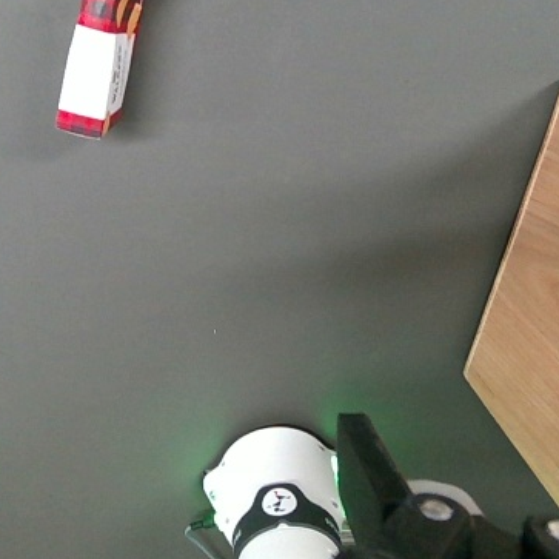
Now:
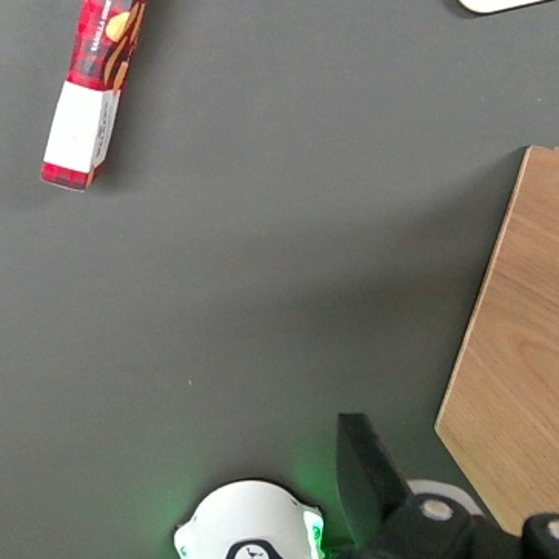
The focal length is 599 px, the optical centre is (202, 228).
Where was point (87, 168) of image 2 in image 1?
[102, 115]
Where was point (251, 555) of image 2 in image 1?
[279, 497]
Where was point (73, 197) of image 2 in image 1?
[90, 146]
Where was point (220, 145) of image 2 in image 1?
[240, 88]
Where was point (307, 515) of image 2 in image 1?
[333, 459]
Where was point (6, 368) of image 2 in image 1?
[32, 320]
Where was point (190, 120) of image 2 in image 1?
[207, 63]
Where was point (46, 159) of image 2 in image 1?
[61, 107]
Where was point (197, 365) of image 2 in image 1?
[221, 314]
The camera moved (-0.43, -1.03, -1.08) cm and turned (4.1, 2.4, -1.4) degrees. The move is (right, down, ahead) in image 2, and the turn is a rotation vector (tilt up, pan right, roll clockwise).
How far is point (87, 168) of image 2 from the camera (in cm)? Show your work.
Match in image 1: (102, 115)
Lens distortion: small
With the camera's turn undone = (102, 115) rotated by (-4.1, -2.4, 1.4) degrees = (80, 155)
Parallax in y = 155 - 168 = -13 px
Pixels from centre = 155 - 228 = -73 px
Depth = (focal length * move down - pixels from centre * move ahead) / parallax = (599 * (-1.03) - (-73) * (-1.08)) / (-13) = (-616.97 - 78.84) / (-13) = -695.81 / (-13) = 53.5 cm
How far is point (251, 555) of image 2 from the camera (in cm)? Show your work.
Match in image 1: (279, 497)
Lens distortion: small
With the camera's turn undone = (279, 497) rotated by (-4.1, -2.4, 1.4) degrees = (249, 551)
Parallax in y = 551 - 555 = -4 px, too small to triangulate
Depth ~ 64.4 cm
